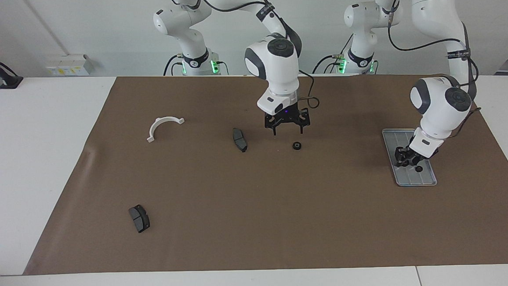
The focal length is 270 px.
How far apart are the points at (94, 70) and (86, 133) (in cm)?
118.1
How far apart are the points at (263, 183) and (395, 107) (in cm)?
64.3
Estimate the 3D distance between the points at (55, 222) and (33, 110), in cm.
54.3
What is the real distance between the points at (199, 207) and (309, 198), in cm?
36.4
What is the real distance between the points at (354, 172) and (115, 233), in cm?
80.0
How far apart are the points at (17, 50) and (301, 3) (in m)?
1.907
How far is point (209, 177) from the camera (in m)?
0.942
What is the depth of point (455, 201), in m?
0.909
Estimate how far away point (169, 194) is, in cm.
90.3
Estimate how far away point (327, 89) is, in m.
1.207
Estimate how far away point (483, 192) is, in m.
0.935
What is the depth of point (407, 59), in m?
2.030
